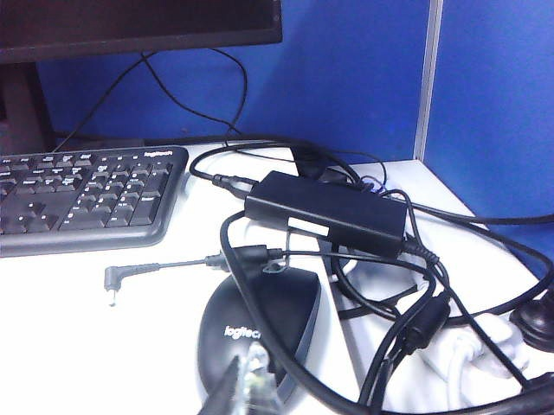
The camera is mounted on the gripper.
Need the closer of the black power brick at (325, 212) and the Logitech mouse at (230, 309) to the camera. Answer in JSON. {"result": "Logitech mouse"}
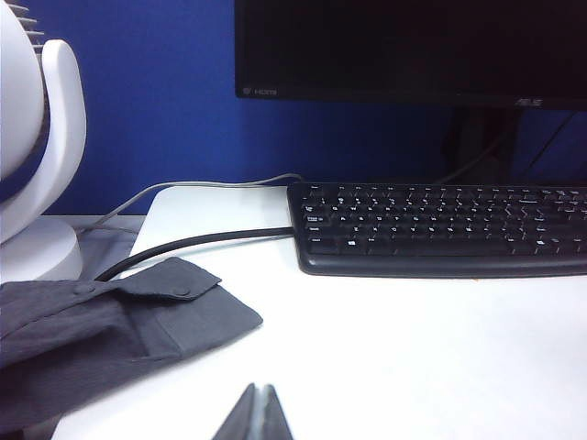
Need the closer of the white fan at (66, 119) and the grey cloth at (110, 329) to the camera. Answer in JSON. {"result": "grey cloth"}
